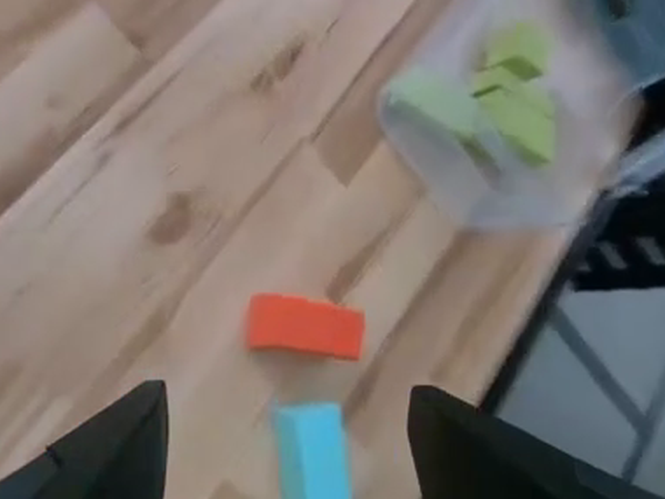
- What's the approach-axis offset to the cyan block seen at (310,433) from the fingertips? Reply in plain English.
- Along the tool axis, the cyan block seen at (310,433) sits beyond the tool tip by 18.0 centimetres.
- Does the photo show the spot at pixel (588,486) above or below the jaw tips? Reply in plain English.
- In the photo, the spot at pixel (588,486) is below the jaw tips.
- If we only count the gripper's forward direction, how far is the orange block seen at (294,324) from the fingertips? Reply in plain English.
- The orange block seen at (294,324) lies ahead of the gripper tips, along the gripper axis, by 19.7 centimetres.
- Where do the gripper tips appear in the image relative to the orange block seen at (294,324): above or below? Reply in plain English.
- The gripper tips appear below the orange block seen at (294,324) in the image.
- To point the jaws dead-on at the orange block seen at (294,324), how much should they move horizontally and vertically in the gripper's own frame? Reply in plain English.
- To line the gripper up with the orange block seen at (294,324) in its own frame, it should move 1.2 centimetres to the right and 5.7 centimetres down.
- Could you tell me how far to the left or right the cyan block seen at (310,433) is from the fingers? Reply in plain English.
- For the fingers to line up with the cyan block seen at (310,433), the hand should shift 2.1 centimetres to the right.
